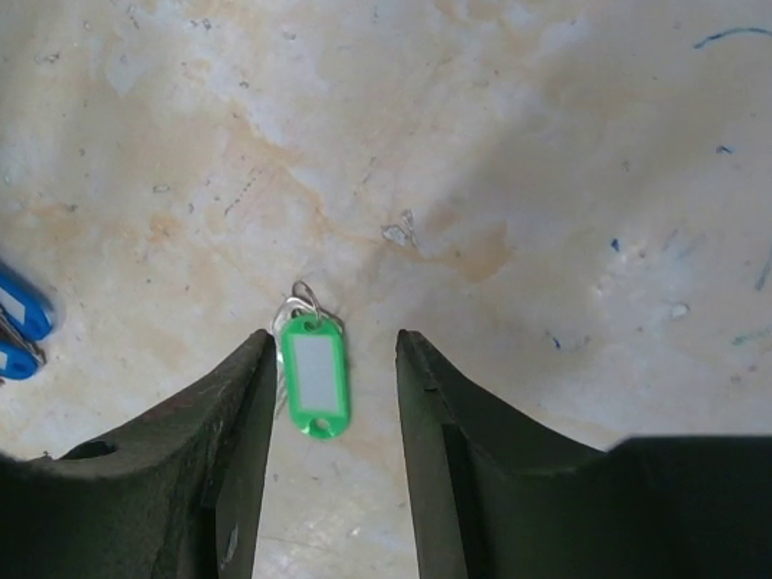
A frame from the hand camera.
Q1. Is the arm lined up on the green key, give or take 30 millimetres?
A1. no

